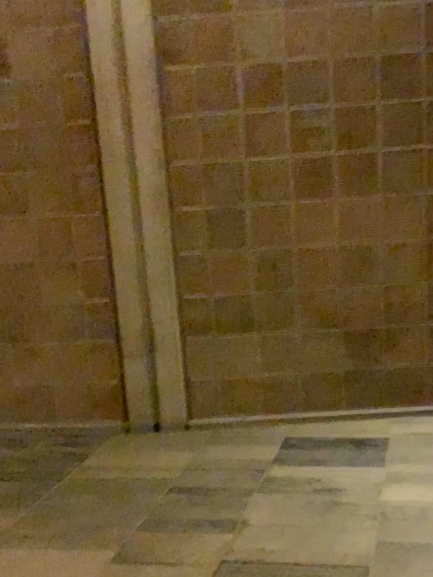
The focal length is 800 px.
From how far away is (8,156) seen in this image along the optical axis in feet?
15.6

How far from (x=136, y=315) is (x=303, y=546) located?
6.46ft

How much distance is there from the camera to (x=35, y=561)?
10.7 feet

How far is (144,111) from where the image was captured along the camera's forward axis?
4571 millimetres

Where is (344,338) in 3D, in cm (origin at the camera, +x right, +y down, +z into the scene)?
(76, 30, 472)

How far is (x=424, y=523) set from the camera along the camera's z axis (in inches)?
130

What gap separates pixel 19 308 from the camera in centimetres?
489

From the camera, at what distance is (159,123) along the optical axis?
4590mm

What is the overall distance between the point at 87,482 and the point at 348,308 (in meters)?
1.79

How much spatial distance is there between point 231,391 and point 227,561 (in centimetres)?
175

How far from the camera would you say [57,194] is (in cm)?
474

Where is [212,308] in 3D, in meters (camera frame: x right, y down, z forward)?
(-0.02, 0.12, 4.74)

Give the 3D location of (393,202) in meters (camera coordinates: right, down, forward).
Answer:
(1.01, -0.49, 4.59)

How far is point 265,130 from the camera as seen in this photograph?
4.58m

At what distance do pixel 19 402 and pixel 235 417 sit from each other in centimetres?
134

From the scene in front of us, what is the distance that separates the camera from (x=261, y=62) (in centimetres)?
452
